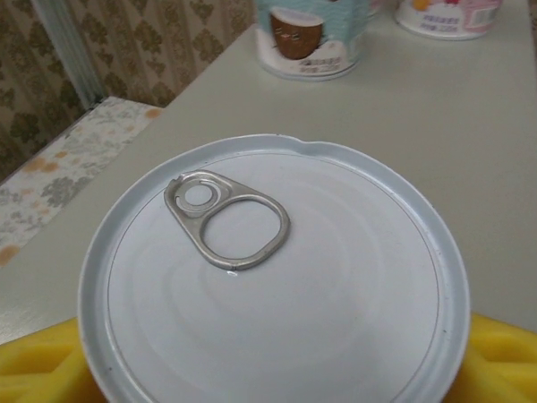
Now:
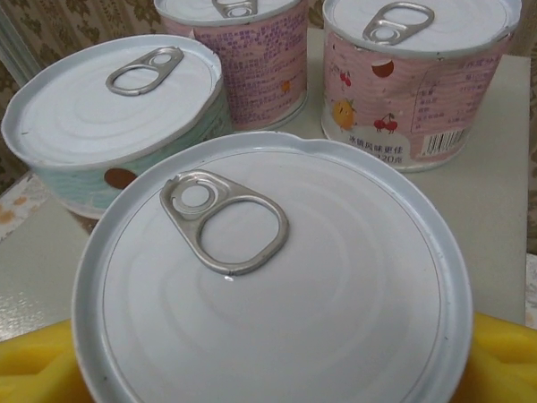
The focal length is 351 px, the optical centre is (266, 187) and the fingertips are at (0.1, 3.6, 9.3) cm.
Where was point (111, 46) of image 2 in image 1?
out of view
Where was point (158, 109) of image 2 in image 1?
out of view
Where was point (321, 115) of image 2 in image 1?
[397, 11]
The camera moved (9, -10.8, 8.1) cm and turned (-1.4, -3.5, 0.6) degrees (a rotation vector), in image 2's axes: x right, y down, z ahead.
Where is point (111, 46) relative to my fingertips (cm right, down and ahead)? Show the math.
Same point in image 1: out of view, so can't triangulate
Depth by eye: about 14.1 cm
Right of the camera: about -6.3 cm
Down from the camera: about -5.8 cm
Offset = (right, down, depth) - fingertips = (-6.3, -5.8, 14.1) - (0.1, 3.6, 9.3) = (-6.4, -9.4, 4.8) cm
Between the fingers? no
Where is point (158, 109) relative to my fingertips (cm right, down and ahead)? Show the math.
Same point in image 1: out of view, so can't triangulate
Depth by eye: about 11.1 cm
Right of the camera = (x - centre x) * depth / focal length = (158 - 266) * 11.1 / 351 = -3.4 cm
Down from the camera = (y - centre y) * depth / focal length = (109 - 187) * 11.1 / 351 = -2.5 cm
Offset = (right, down, depth) - fingertips = (-3.4, -2.5, 11.1) - (0.1, 3.6, 9.3) = (-3.5, -6.1, 1.8) cm
Between the fingers? no
